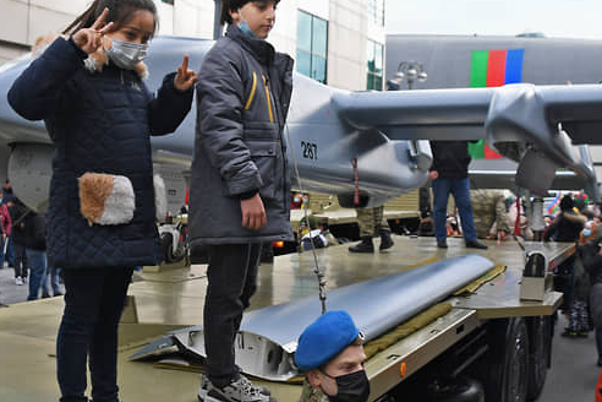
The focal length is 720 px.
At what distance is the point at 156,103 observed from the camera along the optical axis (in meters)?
2.61

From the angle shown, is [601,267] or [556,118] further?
[601,267]

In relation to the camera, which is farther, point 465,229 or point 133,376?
point 465,229

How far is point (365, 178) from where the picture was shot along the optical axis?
612 cm

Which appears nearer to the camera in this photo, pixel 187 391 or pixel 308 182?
pixel 187 391

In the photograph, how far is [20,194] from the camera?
371 cm

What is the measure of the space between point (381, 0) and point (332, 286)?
2865cm

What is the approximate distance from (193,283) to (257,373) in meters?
2.47

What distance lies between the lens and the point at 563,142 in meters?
6.09

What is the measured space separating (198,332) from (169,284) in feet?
7.11

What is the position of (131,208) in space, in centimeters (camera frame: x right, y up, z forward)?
(-55, -2, 233)

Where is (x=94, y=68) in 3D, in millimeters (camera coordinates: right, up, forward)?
(-686, 442, 2356)

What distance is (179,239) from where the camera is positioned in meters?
5.79

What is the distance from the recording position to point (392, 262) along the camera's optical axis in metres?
7.09

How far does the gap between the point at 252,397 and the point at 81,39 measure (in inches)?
54.8

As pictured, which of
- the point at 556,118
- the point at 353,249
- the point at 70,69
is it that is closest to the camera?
the point at 70,69

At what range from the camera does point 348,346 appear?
7.24 ft

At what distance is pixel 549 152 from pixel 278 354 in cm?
377

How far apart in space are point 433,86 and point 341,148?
41322 millimetres

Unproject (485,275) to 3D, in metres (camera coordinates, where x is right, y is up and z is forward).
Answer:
(1.57, -0.63, 6.21)

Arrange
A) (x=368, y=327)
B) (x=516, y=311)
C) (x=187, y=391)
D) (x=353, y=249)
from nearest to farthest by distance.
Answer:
(x=187, y=391)
(x=368, y=327)
(x=516, y=311)
(x=353, y=249)

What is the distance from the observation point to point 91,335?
243 centimetres

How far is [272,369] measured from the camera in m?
3.06
